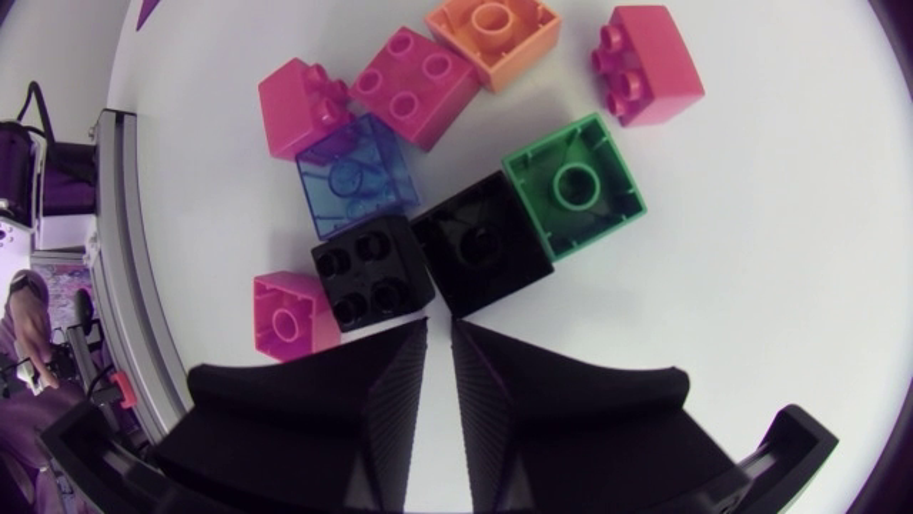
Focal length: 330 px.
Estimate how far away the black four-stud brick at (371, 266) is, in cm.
10.1
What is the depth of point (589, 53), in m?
0.097
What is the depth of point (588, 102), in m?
0.099
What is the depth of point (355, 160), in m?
0.100
